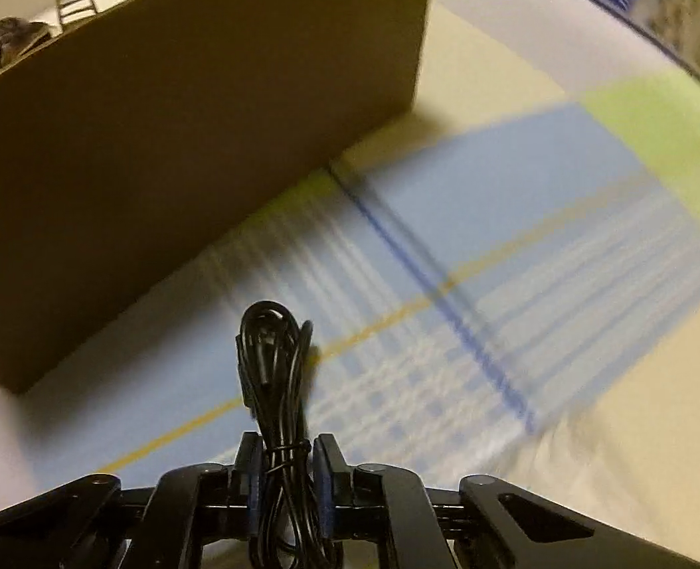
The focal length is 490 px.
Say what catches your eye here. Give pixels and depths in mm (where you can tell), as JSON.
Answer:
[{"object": "brown box", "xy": [155, 147], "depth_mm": 155}, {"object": "checked tablecloth", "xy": [554, 293], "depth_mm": 203}, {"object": "bundled black cable", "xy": [279, 392]}]

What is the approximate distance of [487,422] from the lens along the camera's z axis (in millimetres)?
172

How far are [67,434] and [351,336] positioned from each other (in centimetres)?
11.5

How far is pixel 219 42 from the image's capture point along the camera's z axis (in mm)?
145

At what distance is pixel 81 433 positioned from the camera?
0.16 m

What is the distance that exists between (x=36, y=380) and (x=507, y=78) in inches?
12.04

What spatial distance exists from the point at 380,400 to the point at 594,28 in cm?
37.5

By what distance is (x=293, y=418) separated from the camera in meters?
0.14

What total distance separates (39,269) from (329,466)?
119mm

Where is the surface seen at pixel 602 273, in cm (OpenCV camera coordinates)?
(11.8, -0.7, 21.0)

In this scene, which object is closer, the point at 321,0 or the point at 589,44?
the point at 321,0

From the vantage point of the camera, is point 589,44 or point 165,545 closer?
point 165,545

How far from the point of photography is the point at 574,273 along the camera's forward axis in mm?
209

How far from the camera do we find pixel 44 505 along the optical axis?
6.7cm

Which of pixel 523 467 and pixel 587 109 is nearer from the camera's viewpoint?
pixel 523 467

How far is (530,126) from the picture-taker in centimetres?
26.1

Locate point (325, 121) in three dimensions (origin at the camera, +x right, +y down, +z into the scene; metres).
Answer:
(-0.010, -0.075, 0.218)

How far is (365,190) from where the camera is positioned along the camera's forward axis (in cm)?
22.6
